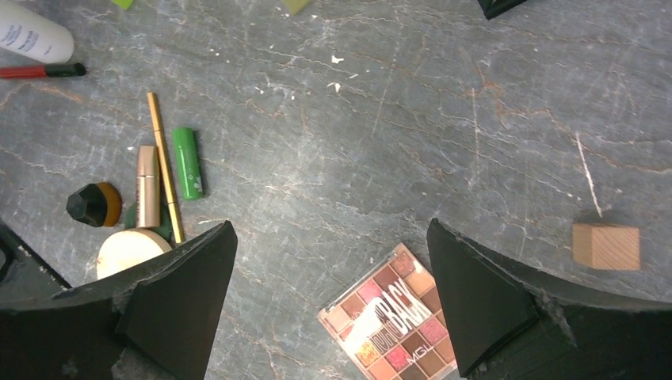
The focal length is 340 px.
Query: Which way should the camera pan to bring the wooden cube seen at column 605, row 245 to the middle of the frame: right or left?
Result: Right.
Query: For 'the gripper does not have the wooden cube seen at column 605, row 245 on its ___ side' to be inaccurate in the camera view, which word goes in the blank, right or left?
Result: Right.
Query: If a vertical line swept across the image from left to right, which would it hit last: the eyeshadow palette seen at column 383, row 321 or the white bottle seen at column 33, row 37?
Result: The eyeshadow palette.
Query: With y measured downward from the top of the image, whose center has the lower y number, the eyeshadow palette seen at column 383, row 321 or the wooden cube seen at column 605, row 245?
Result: The wooden cube.
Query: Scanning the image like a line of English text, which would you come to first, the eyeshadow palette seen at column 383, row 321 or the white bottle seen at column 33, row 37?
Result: The white bottle.
